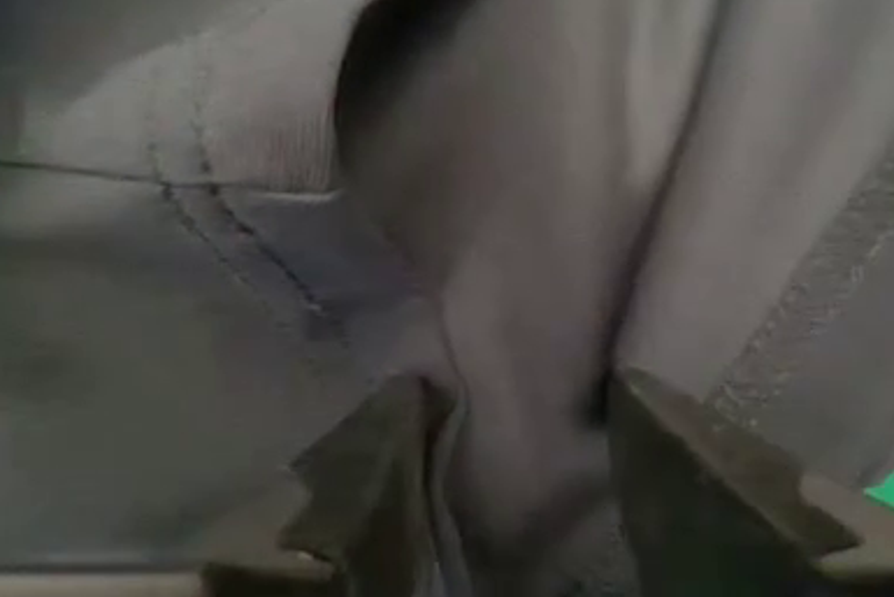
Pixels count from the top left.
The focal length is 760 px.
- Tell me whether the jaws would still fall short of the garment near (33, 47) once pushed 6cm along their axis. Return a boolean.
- false
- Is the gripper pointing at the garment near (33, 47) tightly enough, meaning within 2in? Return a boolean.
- false
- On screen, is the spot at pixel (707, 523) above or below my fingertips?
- below
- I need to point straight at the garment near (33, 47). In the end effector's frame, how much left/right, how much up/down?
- 7.5cm to the left / 5.1cm up
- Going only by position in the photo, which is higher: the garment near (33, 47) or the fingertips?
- the garment near (33, 47)
